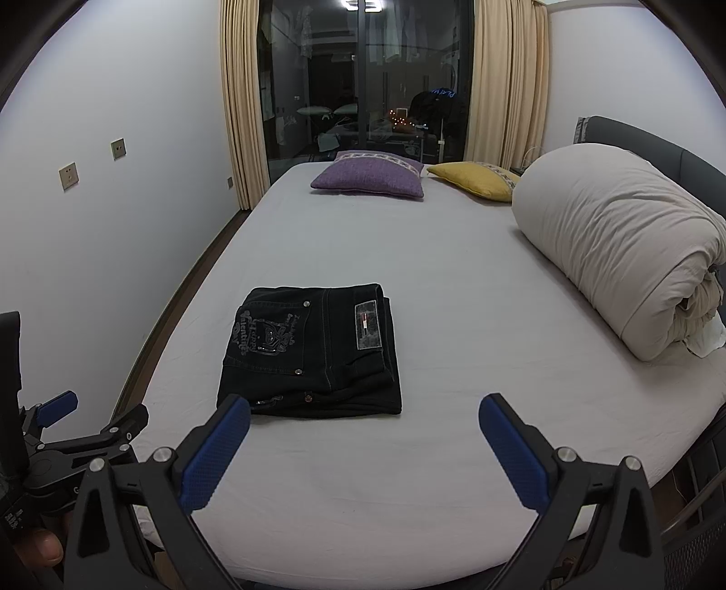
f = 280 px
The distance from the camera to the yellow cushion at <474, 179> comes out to 1018 mm.
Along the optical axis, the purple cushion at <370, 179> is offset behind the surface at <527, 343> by 574 mm.
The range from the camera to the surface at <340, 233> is 750 mm.
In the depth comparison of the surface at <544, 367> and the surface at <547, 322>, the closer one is the surface at <544, 367>.
